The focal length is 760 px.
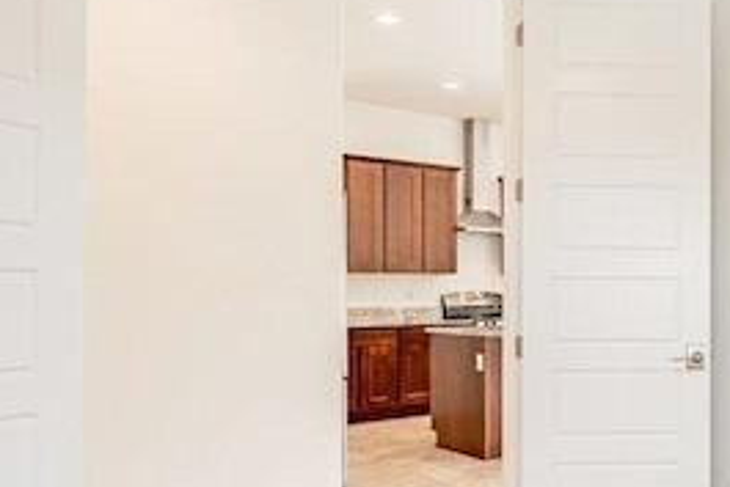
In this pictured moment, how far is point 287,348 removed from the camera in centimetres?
425

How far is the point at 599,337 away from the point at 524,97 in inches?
39.4

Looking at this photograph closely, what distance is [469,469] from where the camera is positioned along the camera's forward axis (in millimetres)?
4992

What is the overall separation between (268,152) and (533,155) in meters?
1.72

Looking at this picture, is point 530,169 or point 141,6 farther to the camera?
point 141,6

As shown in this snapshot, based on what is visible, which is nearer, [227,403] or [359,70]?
[227,403]

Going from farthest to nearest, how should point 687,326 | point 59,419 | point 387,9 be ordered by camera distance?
point 387,9 > point 687,326 > point 59,419

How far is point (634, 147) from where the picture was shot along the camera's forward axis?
9.48 feet

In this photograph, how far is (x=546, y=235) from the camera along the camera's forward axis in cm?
292

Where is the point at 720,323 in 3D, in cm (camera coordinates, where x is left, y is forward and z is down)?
(-150, 295, 34)

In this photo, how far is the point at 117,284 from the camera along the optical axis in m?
3.92

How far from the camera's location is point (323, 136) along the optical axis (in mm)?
4375

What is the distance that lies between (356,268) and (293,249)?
10.2 ft

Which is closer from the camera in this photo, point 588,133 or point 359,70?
point 588,133

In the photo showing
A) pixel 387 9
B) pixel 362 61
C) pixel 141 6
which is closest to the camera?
pixel 141 6

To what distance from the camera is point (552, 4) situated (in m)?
3.00

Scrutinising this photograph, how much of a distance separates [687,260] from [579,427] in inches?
31.4

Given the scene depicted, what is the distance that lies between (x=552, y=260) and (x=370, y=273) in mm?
4745

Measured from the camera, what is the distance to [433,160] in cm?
835

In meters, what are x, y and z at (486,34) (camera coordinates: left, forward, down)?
(-0.91, 5.56, -1.52)

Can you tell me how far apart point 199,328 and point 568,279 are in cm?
196

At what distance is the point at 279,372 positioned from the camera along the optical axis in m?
4.22

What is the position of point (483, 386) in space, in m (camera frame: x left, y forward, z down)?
(-0.84, 5.20, 1.00)
